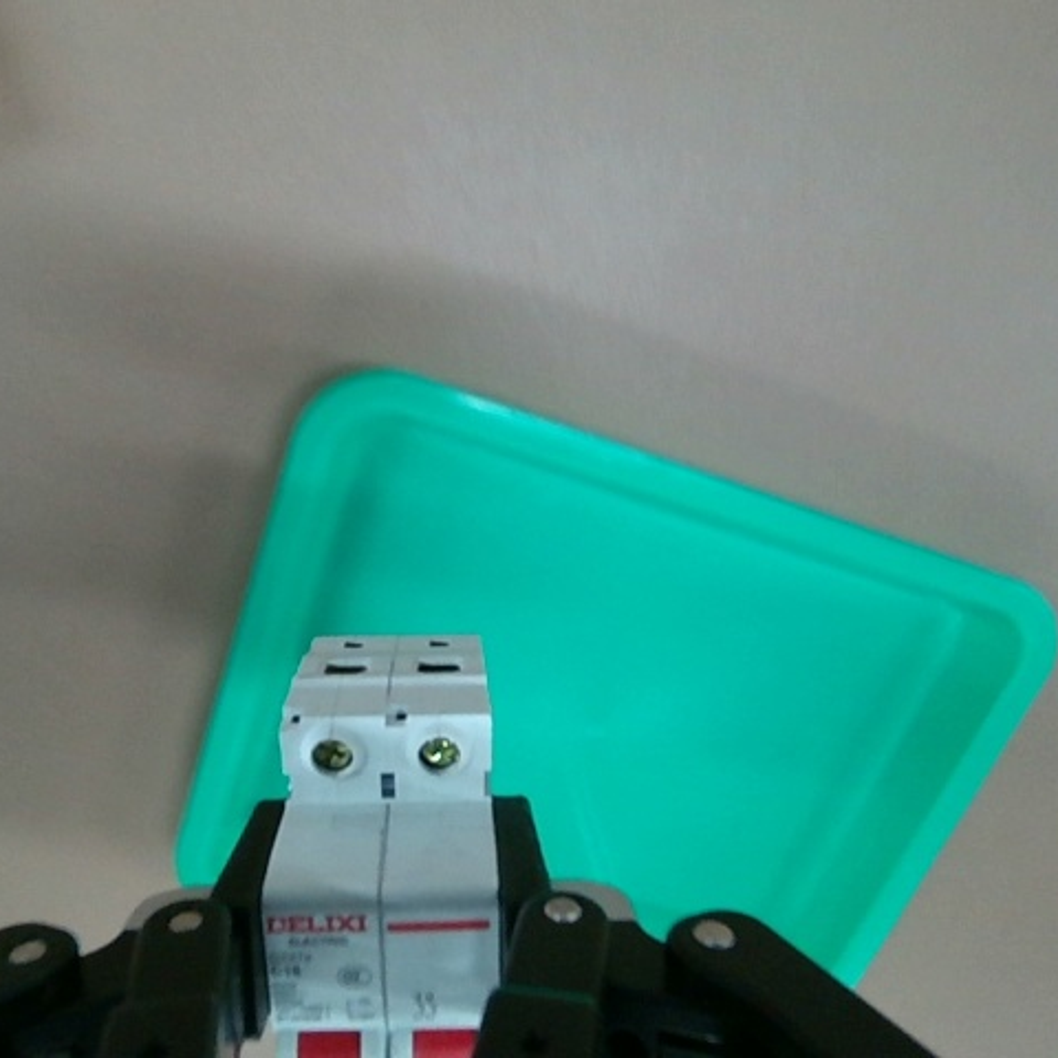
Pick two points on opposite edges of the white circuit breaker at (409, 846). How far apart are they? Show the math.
True size ≈ 3.5 cm
Edge pixels: (275, 849), (495, 845)
Size in pixels = √((495 − 275)² + (849 − 845)²) = 220 px
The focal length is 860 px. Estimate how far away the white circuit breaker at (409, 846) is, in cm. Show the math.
Depth = focal length × true size ÷ size in pixels = 860 × 3.5 ÷ 220 = 13.7 cm
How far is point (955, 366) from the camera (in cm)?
34.5
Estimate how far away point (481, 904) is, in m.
0.13
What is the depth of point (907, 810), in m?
0.39
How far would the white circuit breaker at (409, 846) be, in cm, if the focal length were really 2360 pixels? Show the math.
Depth = focal length × true size ÷ size in pixels = 2360 × 3.5 ÷ 220 = 37.5 cm
